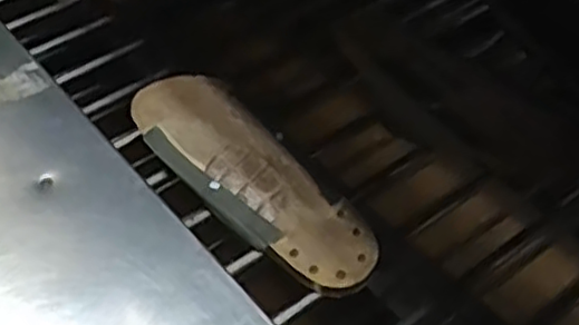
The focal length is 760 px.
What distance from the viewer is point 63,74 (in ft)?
2.74

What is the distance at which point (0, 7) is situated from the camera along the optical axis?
0.93m

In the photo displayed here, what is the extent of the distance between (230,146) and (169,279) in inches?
5.79

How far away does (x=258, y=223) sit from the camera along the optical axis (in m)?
0.62

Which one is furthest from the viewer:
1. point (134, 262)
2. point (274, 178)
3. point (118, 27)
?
point (118, 27)

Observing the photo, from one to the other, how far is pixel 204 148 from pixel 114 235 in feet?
0.38

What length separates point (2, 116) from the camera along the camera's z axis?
720 millimetres

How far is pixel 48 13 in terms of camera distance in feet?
3.02

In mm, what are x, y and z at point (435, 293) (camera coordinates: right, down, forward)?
(173, 155, 909)

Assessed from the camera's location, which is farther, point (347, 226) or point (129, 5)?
point (129, 5)

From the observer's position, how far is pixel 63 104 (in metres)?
0.73

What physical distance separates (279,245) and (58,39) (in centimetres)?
44.4

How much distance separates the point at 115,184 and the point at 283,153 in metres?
0.15

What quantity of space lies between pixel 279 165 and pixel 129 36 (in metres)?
0.33

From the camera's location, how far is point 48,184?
649 mm

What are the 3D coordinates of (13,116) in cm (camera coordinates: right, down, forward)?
(-26.3, -4.4, 72.1)

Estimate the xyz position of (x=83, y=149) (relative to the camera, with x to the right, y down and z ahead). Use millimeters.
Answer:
(-185, -12, 679)

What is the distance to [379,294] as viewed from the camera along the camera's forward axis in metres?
0.92

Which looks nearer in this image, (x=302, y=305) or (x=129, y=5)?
(x=302, y=305)

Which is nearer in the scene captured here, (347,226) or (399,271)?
(347,226)

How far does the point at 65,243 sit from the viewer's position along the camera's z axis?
1.973ft

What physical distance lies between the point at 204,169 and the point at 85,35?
0.33m

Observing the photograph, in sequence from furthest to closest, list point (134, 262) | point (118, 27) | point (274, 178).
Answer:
point (118, 27) → point (274, 178) → point (134, 262)
